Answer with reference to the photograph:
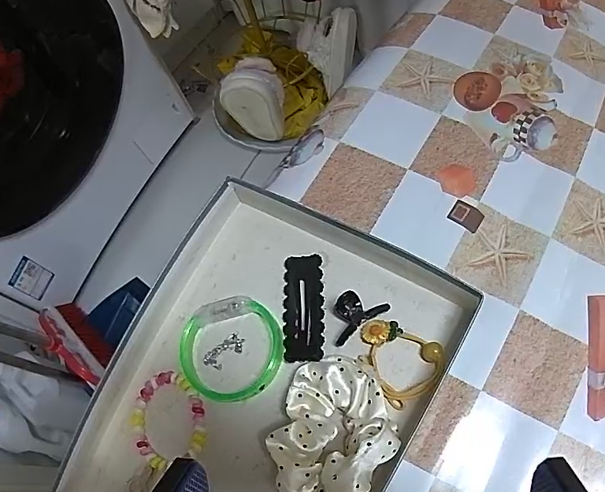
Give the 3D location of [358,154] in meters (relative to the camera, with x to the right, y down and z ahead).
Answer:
(0.045, -0.077, 0.400)

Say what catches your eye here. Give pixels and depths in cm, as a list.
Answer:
- shallow white tray [350, 235]: 33.9 cm

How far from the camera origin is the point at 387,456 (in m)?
0.265

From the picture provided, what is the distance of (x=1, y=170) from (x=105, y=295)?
16.43 inches

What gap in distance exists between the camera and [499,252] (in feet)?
1.132

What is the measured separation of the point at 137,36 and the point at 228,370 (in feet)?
2.703

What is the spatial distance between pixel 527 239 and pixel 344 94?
21.4 centimetres

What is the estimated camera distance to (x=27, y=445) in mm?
799

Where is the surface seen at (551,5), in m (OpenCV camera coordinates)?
(0.264, -0.288, 0.452)

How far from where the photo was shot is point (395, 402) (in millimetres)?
308

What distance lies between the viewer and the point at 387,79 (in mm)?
432

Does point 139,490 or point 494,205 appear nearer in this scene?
point 139,490

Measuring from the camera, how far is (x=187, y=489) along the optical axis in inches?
4.04

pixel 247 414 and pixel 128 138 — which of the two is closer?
pixel 247 414

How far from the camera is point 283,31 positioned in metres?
1.153

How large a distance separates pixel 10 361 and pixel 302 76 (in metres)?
0.804

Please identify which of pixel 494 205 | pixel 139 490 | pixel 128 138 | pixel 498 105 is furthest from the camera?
pixel 128 138

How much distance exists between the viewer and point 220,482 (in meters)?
0.309
